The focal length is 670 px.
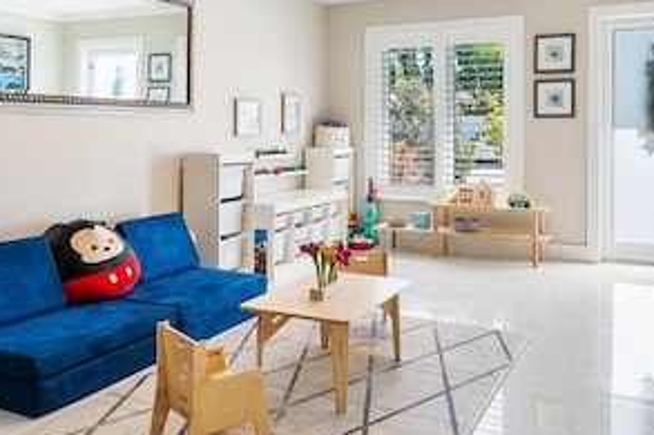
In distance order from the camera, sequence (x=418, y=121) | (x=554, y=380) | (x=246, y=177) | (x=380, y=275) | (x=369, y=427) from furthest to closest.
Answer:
(x=418, y=121) > (x=246, y=177) > (x=380, y=275) > (x=554, y=380) > (x=369, y=427)

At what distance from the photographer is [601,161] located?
19.6ft

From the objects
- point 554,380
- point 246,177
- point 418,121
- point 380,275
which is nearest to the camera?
point 554,380

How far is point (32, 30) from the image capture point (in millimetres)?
3667

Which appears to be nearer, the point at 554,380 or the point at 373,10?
the point at 554,380

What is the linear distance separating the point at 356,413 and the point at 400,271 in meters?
2.91

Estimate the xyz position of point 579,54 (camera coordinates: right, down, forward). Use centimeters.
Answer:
(227, -148, 591)

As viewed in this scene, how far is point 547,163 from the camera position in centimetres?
617

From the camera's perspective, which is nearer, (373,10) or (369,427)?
(369,427)

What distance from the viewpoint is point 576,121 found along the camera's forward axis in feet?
19.7

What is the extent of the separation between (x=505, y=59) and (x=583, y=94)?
2.53 ft

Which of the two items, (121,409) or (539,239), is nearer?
(121,409)

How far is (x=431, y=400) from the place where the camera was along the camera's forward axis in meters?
3.17

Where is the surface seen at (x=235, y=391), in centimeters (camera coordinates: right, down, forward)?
(-34, 63, 260)

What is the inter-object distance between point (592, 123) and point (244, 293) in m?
3.57

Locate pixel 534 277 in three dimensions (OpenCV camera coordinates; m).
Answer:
(1.68, 0.46, 5.60)

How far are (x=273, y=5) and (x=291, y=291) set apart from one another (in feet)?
10.9

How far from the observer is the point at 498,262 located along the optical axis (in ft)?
20.4

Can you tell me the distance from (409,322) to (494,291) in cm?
112

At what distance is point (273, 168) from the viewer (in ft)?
19.3

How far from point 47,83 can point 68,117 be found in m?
0.26

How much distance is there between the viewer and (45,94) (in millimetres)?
3777

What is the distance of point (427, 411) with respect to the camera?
306cm
